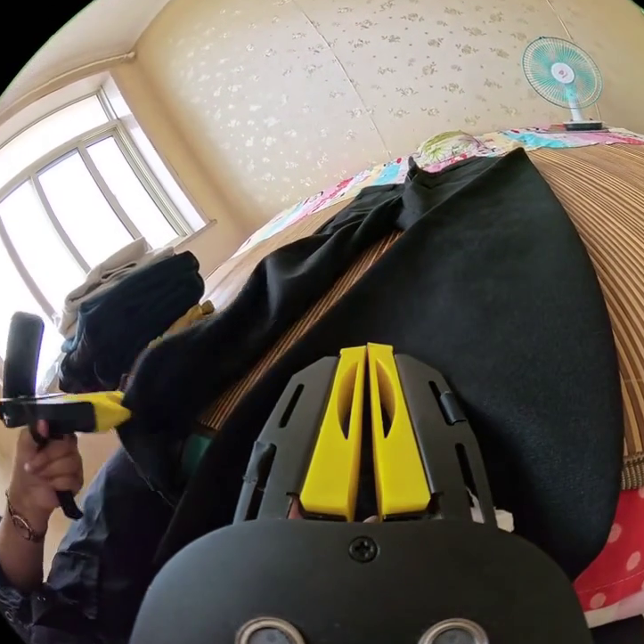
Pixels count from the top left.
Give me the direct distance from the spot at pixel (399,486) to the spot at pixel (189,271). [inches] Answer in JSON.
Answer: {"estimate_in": 26}
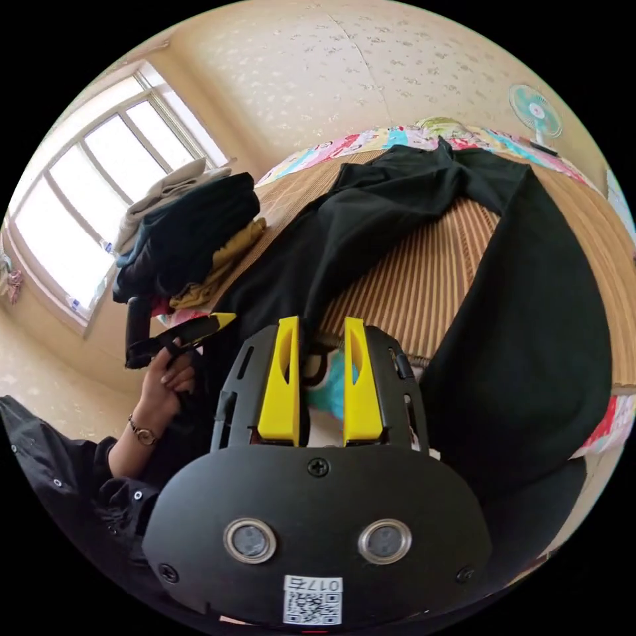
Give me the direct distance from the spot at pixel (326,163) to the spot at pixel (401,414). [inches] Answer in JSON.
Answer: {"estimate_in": 38}
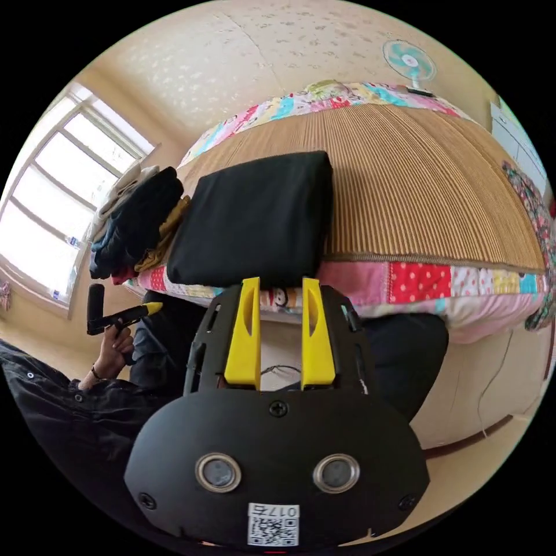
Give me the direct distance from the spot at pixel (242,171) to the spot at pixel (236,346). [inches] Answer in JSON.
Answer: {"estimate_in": 15}
